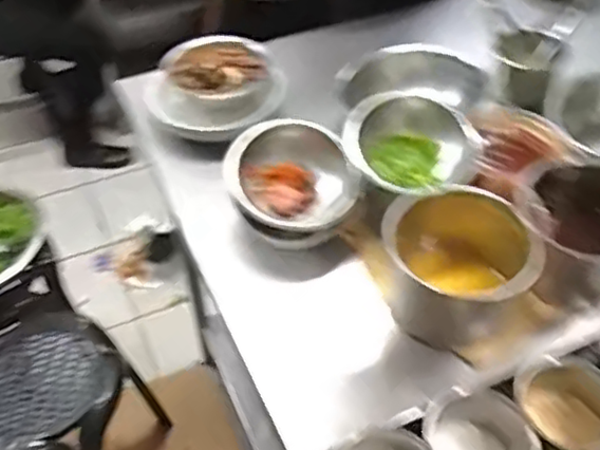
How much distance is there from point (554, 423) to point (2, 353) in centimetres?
105.4

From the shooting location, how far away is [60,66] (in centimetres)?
242.5

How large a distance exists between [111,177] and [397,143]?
1521 mm

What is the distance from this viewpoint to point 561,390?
2.869 feet

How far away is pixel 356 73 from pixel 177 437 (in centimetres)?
111.8

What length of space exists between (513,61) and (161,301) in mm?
1231

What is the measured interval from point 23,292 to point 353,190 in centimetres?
93.9

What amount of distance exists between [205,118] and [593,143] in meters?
0.631

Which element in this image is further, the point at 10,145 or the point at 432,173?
the point at 10,145

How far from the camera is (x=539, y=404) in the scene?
876 millimetres

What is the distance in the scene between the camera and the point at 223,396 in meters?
1.698

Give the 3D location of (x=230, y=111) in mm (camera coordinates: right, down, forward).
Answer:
(-115, -189, 1168)

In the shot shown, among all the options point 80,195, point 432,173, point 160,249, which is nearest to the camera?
point 432,173

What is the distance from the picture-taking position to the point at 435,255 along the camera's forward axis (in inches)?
36.47

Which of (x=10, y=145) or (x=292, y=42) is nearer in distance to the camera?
(x=292, y=42)

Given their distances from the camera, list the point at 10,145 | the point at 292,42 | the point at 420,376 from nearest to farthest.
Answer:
1. the point at 420,376
2. the point at 292,42
3. the point at 10,145

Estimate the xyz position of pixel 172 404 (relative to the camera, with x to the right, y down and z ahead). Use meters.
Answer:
(-0.337, 0.474, 1.847)

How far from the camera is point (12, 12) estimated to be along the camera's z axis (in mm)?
2193

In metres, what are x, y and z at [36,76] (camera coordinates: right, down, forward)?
(-0.974, -0.548, 2.583)

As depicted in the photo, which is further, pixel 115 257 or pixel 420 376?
pixel 115 257

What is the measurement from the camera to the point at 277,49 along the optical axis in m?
1.272

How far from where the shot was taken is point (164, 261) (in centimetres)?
199.7

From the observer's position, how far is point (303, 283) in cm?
100.1
